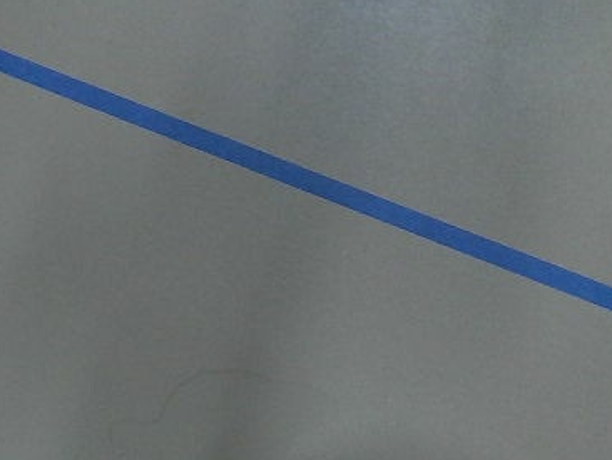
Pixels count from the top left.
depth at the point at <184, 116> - 14.1 in
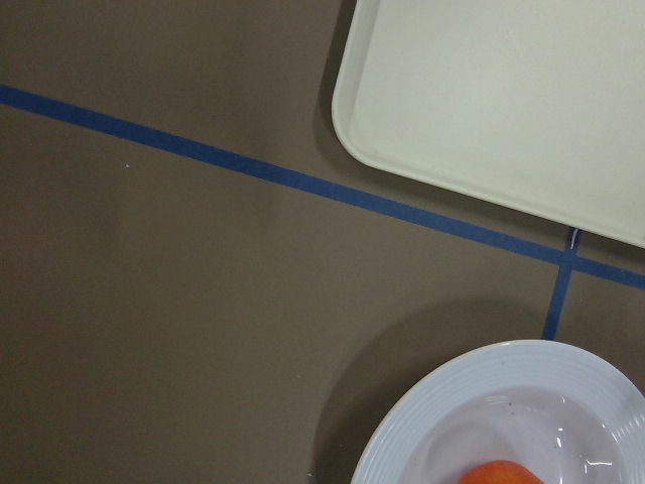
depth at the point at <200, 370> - 10.9 in
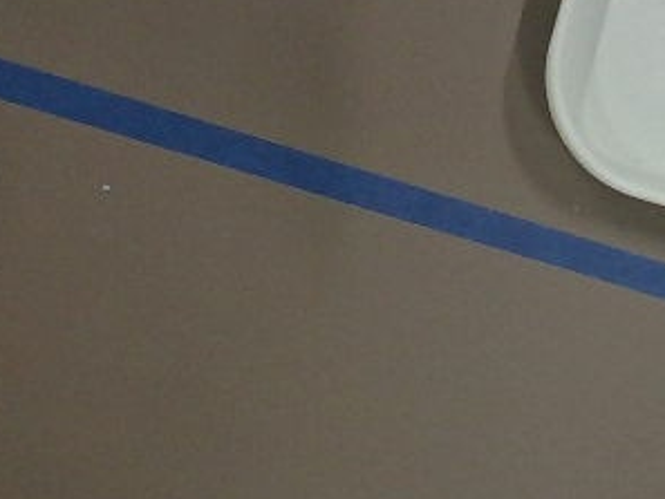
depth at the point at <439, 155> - 11.3 in
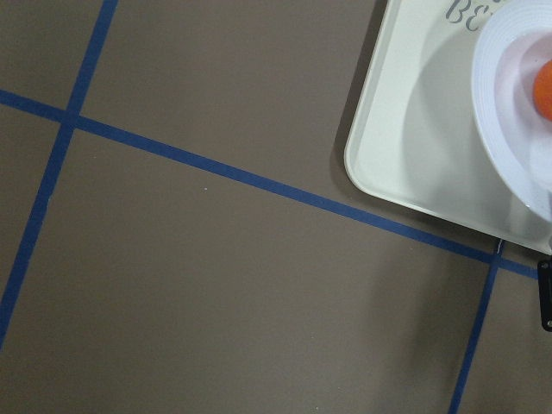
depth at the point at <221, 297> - 13.1 in
